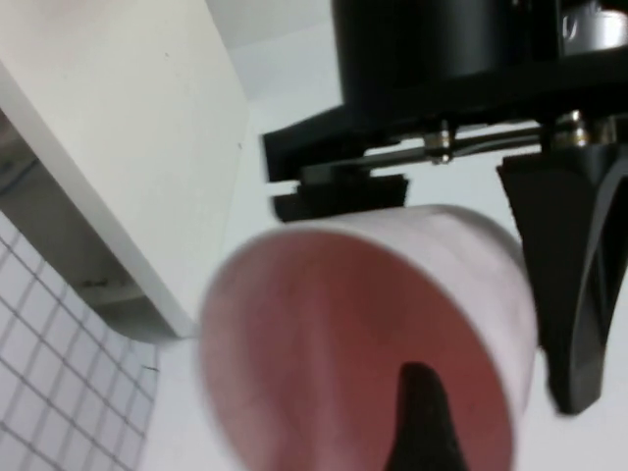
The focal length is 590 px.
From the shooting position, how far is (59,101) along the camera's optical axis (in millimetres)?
604

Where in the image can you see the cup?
(363, 325)

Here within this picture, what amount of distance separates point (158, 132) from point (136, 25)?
0.448 ft

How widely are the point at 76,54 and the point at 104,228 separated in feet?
0.616

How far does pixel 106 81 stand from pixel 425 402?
66.8cm

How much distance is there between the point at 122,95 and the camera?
27.81 inches

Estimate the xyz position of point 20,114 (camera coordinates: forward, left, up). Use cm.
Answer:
(57.6, 27.5, 12.3)

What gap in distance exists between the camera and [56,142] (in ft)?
1.954

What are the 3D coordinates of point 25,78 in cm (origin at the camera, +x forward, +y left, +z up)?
(56.4, 26.5, 15.5)

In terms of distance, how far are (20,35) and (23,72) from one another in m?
0.035

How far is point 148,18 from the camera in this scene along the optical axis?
0.786m

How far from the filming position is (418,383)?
0.102m

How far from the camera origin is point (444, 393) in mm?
97

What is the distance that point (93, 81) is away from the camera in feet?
2.159

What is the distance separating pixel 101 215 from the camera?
0.654 metres
